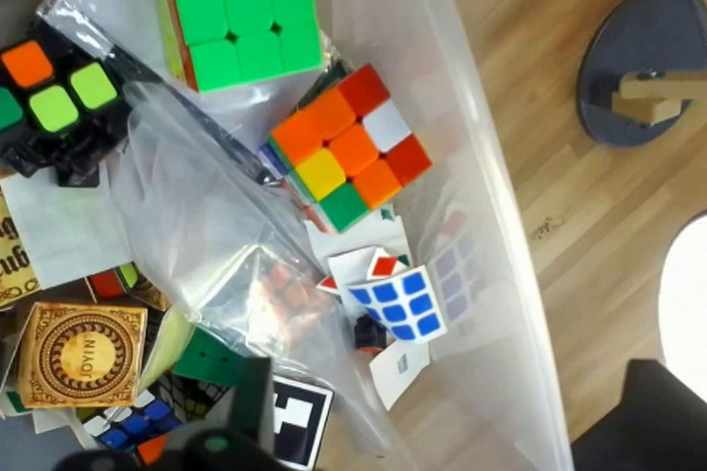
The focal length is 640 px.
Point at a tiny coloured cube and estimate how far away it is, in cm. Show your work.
Position in the image: (348, 151)
Edge pixels: (312, 100), (383, 204)
Apparent size = √((383 − 312)² + (204 − 100)²) = 126 px
True size ≈ 5.7 cm
Distance from the camera = focal length × true size / apparent size = 640 × 5.7 / 126 = 29.0 cm
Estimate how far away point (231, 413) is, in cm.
12.7
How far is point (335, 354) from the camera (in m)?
0.453
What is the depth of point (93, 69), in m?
0.264
